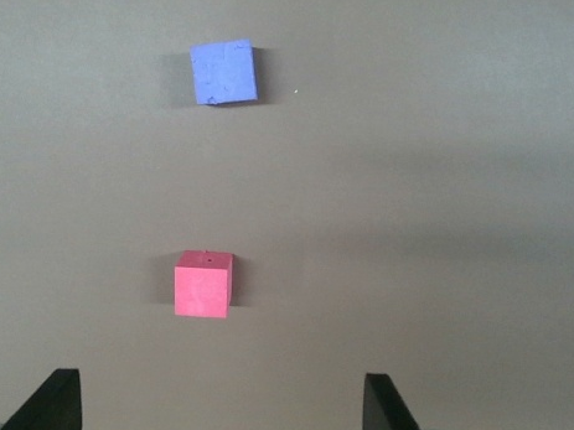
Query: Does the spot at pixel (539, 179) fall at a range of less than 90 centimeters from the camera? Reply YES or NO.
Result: YES.
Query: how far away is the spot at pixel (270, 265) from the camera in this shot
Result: 59.3 centimeters.
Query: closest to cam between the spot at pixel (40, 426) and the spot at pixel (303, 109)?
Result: The spot at pixel (40, 426).
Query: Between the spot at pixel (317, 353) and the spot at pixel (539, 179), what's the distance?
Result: 33.9 centimeters.
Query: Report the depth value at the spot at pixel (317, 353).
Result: 62.2 centimeters.
